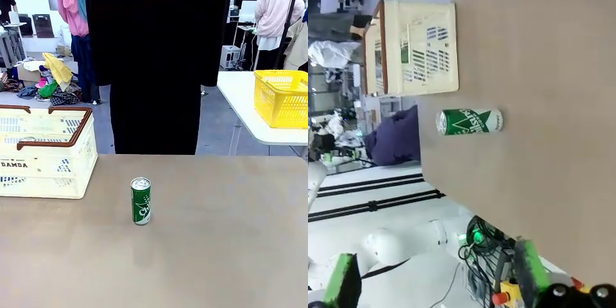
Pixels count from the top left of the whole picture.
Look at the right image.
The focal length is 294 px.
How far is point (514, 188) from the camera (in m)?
0.600
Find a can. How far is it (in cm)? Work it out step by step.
Location: (468, 121)
Opposite edges: (469, 109), (469, 133)
Size in pixels = 133 − 109 = 24 px
Actual size ≈ 4.9 cm
Depth = focal length × actual size ÷ size in pixels = 294 × 4.9 ÷ 24 = 60.0 cm
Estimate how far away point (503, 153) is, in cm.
62.2
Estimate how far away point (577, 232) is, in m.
0.438
